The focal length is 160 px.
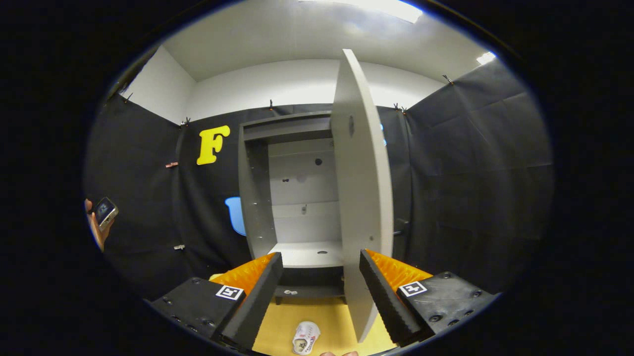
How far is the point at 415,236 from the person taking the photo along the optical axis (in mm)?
946

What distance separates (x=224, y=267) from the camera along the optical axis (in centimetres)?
82.4

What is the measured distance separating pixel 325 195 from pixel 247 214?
0.404 meters

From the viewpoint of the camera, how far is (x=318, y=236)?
2.581 ft

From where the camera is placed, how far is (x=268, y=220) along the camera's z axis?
0.691 meters

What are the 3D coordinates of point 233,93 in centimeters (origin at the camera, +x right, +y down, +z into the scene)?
(-71.1, -84.8, 97.6)

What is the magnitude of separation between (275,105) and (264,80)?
0.358 m

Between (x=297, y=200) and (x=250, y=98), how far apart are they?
95.3 centimetres

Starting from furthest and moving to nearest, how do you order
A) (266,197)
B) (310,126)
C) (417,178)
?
(417,178) → (266,197) → (310,126)

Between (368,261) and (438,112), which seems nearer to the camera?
(368,261)

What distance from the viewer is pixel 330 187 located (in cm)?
80.1

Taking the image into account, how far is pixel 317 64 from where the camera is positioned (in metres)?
1.049

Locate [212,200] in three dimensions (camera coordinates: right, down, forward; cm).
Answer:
(-68.5, 11.3, 86.1)

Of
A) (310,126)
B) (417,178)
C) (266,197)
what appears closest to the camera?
(310,126)

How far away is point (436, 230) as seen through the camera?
79.0 centimetres

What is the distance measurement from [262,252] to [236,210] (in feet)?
1.458

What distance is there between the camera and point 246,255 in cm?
84.6

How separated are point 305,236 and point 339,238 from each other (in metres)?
0.172

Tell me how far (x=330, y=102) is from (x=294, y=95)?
0.861 ft

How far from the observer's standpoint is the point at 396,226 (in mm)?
964

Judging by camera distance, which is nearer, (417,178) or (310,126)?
(310,126)

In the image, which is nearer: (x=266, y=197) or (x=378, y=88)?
(x=266, y=197)

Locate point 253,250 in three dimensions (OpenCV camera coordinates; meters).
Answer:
(-0.235, 0.269, 0.494)
